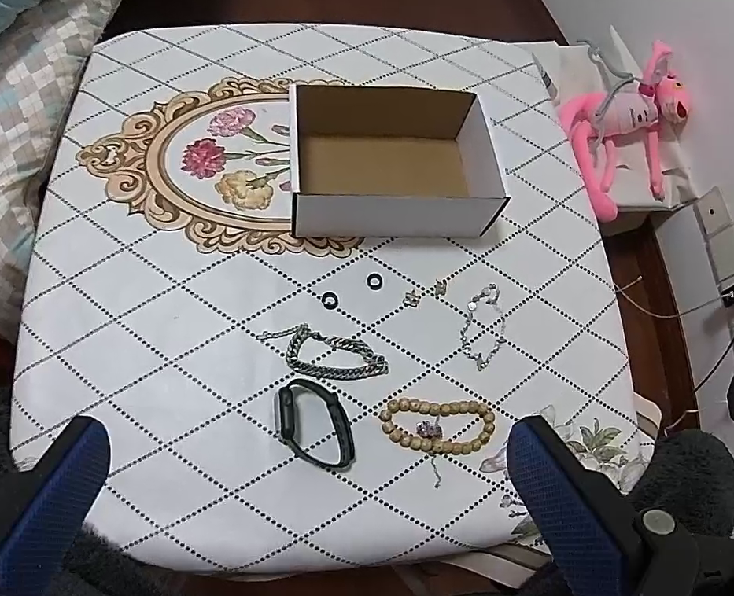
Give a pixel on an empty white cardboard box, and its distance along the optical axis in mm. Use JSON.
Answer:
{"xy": [396, 161], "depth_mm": 462}

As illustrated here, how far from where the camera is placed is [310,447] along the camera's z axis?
360mm

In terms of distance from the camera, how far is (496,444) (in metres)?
0.384

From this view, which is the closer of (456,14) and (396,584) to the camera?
(396,584)

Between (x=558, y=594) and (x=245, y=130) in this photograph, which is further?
(x=245, y=130)

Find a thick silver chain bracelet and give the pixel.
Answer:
[337,355]

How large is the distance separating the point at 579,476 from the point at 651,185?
97.1 cm

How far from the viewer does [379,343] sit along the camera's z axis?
0.397 metres

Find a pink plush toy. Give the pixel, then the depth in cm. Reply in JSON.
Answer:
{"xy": [628, 122], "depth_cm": 83.2}

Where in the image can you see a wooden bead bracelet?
(437, 426)

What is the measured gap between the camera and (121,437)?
0.334 m

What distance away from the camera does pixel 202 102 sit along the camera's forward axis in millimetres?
455

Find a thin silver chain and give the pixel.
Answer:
[485,326]

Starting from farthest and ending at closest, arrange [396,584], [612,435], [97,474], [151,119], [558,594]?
[396,584], [151,119], [612,435], [558,594], [97,474]

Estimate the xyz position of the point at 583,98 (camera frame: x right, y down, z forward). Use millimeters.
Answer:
(460, -401, 869)

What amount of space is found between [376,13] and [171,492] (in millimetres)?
1295

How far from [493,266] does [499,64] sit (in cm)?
29.1

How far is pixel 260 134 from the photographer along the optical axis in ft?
1.478

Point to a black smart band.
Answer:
(311,424)

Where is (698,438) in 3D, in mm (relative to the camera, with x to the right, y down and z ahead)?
(335, 141, 384)

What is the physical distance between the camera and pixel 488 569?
406 mm

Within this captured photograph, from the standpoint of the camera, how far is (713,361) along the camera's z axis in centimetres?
79.7

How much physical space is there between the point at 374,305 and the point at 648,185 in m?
0.763
